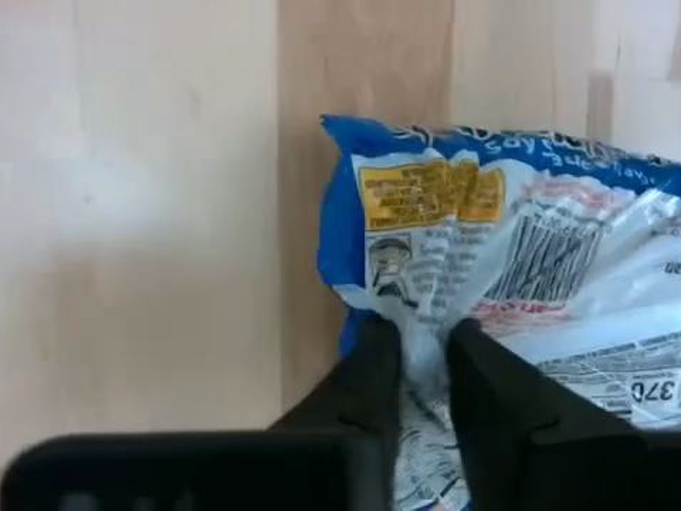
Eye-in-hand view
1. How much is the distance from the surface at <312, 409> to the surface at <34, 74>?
9.1cm.
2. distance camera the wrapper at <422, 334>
9.7cm.
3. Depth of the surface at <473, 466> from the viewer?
8.1cm.
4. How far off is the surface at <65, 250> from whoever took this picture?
10.9cm.
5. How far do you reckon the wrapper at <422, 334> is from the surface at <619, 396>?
5.4cm.
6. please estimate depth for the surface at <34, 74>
10.0cm.
